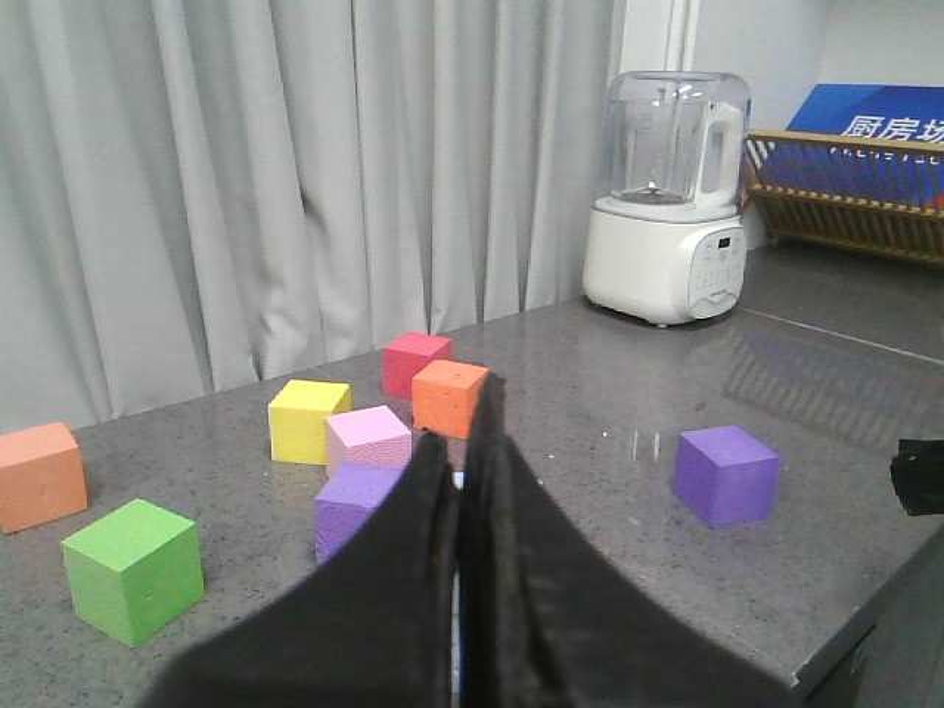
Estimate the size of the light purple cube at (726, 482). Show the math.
Real size ≈ 8.5 cm
Edge pixels: (726, 427), (726, 524)
Apparent size = 524 - 427 = 97 px
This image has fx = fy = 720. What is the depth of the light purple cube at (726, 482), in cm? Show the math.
Depth = focal length * real size / apparent size = 720 * 8.5 / 97 = 63.1 cm
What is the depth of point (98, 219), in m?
0.697
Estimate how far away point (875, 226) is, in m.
1.427
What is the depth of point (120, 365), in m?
0.759
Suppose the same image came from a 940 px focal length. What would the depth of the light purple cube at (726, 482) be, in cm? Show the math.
Depth = focal length * real size / apparent size = 940 * 8.5 / 97 = 82.4 cm
